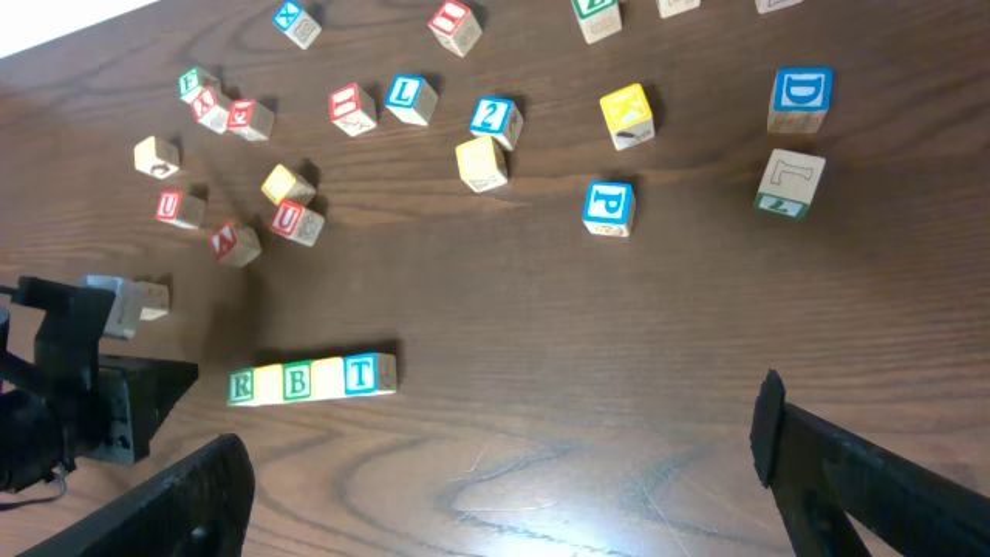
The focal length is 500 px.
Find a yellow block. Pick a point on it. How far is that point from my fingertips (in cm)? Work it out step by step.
Where the fingertips would meet: pixel (489, 461), depth ≈ 9.5 cm
Yellow block: pixel (624, 105), depth ≈ 35.3 cm
Forward = object depth - fingertip depth = 35.3 - 9.5 = 25.8 cm
Right of the fingertips ≈ 9.5 cm
Down from the fingertips ≈ -15.5 cm
Straight-line distance = √(forward² + right² + down²) = √(25.8² + 9.5² + (-15.5)²) = 31.6 cm
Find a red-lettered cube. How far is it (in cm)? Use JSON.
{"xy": [180, 211], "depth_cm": 50.2}
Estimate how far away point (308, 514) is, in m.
0.41
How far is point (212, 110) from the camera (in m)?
0.51
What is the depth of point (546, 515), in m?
0.34
